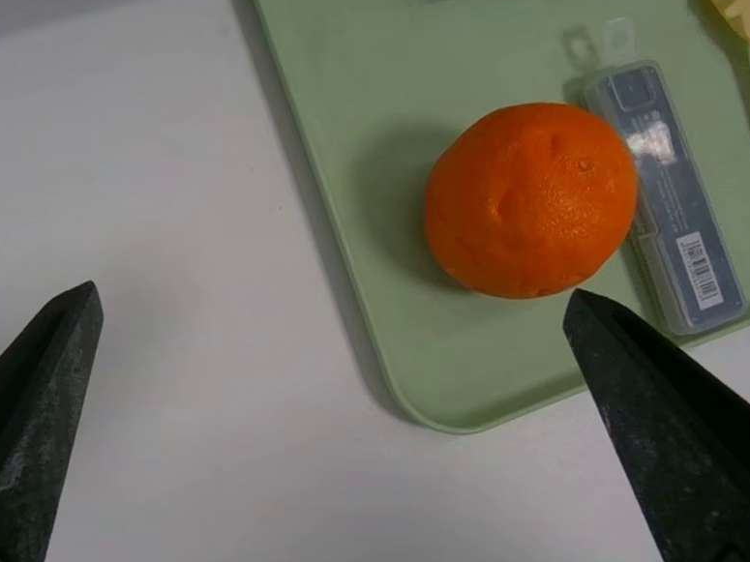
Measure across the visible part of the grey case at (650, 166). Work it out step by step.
Actual size: about 12.5 cm
Opposite edges: (614, 68), (711, 329)
Apparent size = sqrt((711 - 614)^2 + (329 - 68)^2) = 278 px
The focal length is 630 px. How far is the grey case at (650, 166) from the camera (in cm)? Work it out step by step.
Depth = focal length * actual size / apparent size = 630 * 12.5 / 278 = 28.3 cm
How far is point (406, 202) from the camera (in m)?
0.276
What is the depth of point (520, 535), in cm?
27.6
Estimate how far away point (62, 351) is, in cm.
9.8
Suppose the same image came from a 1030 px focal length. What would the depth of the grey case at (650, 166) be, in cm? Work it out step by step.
Depth = focal length * actual size / apparent size = 1030 * 12.5 / 278 = 46.3 cm
